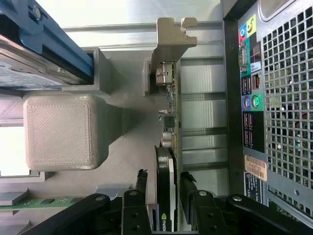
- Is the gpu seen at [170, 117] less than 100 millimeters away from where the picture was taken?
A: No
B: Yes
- A
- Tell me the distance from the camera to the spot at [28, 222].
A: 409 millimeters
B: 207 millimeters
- B
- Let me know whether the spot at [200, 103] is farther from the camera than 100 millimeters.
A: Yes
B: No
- A
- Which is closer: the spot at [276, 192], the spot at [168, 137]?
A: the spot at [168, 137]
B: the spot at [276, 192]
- A
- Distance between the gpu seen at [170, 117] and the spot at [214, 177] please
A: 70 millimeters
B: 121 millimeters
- B
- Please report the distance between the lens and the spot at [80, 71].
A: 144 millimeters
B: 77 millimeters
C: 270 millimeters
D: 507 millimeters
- A
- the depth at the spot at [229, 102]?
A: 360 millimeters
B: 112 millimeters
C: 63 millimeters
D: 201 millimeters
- D
